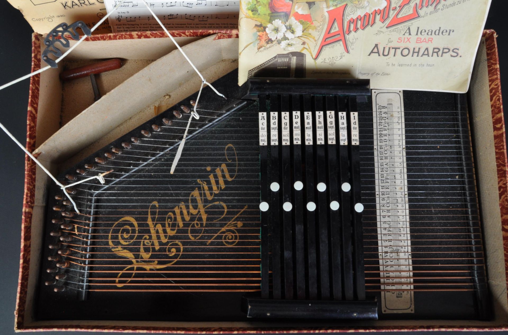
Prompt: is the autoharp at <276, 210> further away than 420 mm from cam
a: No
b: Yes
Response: b

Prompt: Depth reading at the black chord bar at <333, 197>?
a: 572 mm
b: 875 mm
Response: a

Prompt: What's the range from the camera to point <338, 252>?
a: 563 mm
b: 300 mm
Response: a

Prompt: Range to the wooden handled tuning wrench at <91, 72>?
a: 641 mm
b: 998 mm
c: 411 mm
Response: a

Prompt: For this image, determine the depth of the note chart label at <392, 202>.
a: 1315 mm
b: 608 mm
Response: b

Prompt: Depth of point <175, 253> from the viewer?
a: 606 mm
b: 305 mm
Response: a

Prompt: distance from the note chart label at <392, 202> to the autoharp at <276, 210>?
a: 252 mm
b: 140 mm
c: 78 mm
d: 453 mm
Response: b

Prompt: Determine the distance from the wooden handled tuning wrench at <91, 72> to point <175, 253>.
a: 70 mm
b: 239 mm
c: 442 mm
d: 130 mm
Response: b

